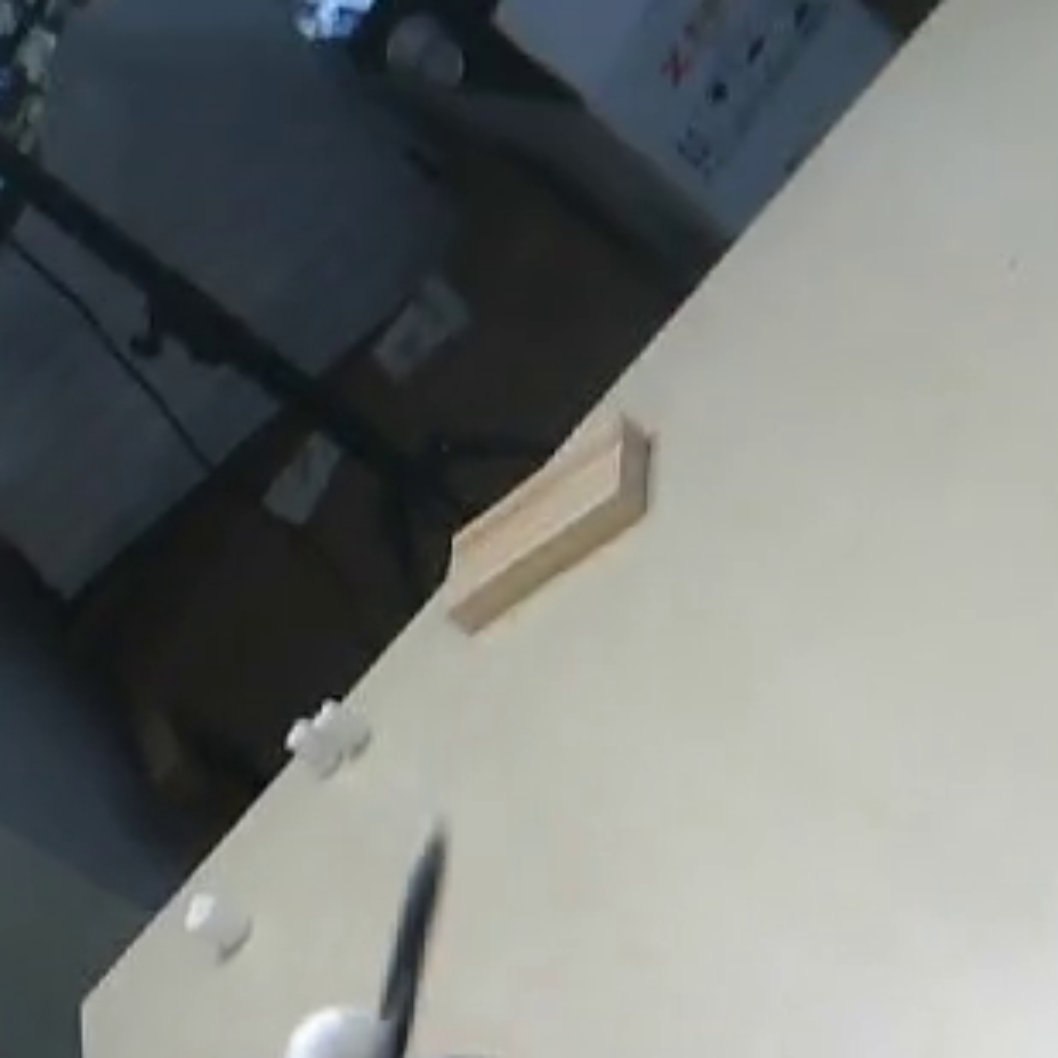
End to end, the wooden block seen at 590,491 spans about 11.3 cm.
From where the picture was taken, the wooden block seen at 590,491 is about 72.7 cm away.
